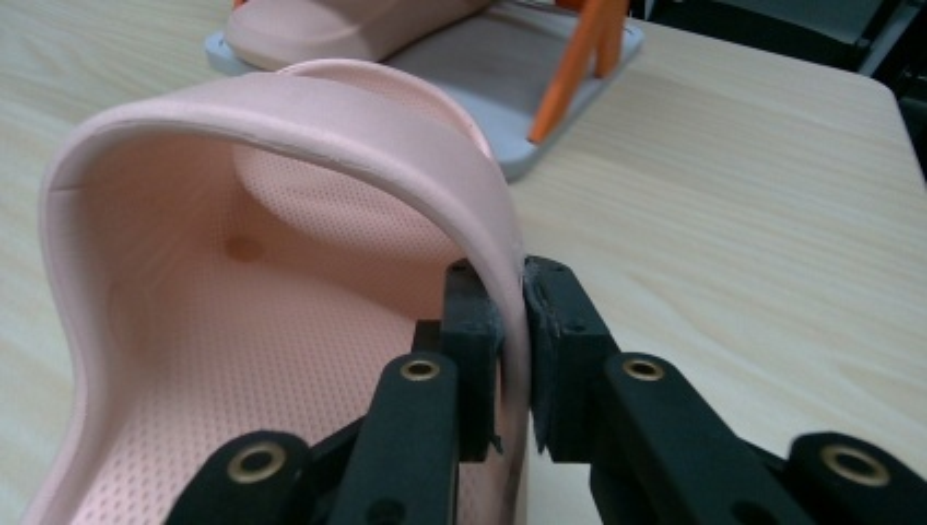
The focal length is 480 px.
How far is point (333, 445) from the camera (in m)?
0.06
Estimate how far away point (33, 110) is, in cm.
26.4
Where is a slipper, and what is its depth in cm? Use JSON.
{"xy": [261, 219], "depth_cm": 15.6}
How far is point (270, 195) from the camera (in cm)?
15.5
